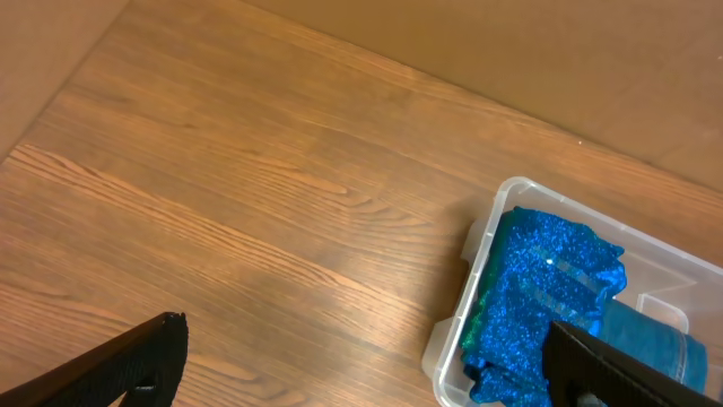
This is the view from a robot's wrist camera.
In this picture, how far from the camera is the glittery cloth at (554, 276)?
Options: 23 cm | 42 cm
42 cm
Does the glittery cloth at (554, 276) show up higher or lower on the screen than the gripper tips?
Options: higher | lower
higher
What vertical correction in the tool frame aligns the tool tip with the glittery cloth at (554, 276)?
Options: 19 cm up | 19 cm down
19 cm down
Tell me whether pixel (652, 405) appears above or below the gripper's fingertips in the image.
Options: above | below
below
